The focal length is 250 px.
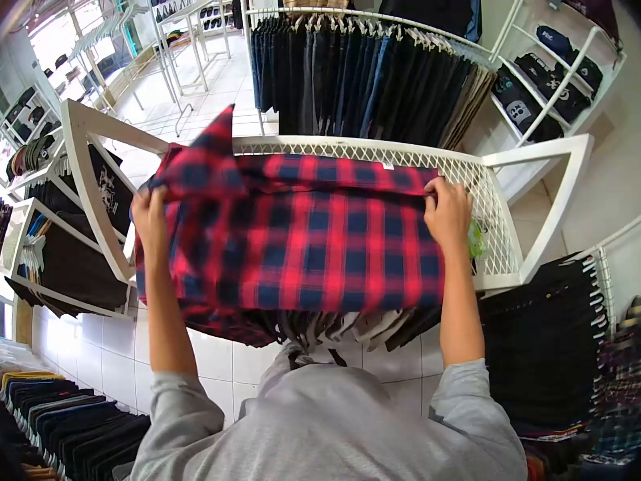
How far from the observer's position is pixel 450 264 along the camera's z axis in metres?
0.389

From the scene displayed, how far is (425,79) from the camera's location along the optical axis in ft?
3.772

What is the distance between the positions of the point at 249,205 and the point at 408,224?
0.327 meters

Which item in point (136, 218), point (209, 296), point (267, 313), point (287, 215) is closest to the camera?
point (136, 218)

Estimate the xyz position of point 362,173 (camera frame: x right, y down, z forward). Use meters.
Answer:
(0.084, -0.135, 0.480)

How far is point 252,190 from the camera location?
49.0 cm

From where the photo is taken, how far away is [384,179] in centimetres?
47.2

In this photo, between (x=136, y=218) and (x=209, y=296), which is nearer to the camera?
(x=136, y=218)

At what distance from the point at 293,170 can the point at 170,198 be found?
0.251m

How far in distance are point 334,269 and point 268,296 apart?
0.428 ft

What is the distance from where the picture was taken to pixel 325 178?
479mm

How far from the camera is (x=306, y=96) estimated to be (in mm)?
1309

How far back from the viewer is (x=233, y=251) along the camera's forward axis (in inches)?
17.41

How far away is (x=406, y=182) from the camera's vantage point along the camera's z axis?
18.45 inches

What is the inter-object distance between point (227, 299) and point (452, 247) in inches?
16.71

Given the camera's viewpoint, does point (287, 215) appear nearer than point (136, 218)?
No

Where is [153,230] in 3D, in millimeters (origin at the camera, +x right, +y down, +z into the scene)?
(-244, -14, 301)

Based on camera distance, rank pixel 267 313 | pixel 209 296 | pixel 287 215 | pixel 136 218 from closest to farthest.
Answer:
pixel 136 218, pixel 209 296, pixel 287 215, pixel 267 313

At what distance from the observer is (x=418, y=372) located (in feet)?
4.173

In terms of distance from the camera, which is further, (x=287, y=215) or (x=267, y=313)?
(x=267, y=313)

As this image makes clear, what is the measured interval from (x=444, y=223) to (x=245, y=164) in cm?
42.2

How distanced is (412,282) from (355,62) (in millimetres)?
1225

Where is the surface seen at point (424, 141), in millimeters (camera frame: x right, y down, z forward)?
(726, -691, 1512)
